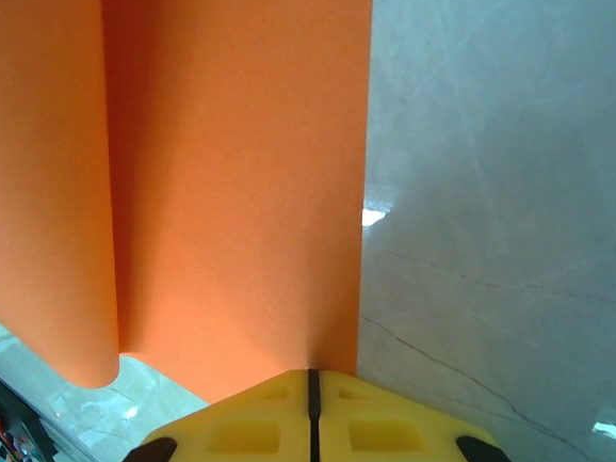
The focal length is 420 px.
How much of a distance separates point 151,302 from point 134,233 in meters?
0.022

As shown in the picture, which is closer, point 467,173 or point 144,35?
point 467,173

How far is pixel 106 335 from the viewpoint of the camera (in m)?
0.124

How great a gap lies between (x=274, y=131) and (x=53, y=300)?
7.7 cm

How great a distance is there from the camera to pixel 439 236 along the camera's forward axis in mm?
60

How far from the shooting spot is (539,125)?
0.155ft

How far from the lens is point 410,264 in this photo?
0.065 meters

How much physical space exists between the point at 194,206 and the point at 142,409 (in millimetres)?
123

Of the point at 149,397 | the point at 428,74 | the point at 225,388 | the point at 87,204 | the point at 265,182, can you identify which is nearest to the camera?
the point at 428,74

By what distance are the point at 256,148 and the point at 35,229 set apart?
0.056m

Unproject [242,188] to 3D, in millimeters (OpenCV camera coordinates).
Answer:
(-12, -8, 77)

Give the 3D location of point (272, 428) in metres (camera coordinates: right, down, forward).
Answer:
(-0.006, 0.032, 0.068)

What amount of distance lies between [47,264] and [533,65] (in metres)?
0.103

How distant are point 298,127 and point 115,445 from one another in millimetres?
231

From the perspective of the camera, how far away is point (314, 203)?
70 mm

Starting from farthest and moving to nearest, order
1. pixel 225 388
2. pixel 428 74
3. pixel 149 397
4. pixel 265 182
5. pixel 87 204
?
pixel 149 397
pixel 225 388
pixel 87 204
pixel 265 182
pixel 428 74

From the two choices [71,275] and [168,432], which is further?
[71,275]

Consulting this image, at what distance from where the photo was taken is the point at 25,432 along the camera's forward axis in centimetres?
34.1

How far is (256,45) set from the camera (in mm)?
62

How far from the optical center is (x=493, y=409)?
0.224 ft

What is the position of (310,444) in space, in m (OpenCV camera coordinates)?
(0.000, 0.032, 0.062)

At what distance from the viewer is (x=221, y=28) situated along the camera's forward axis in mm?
64
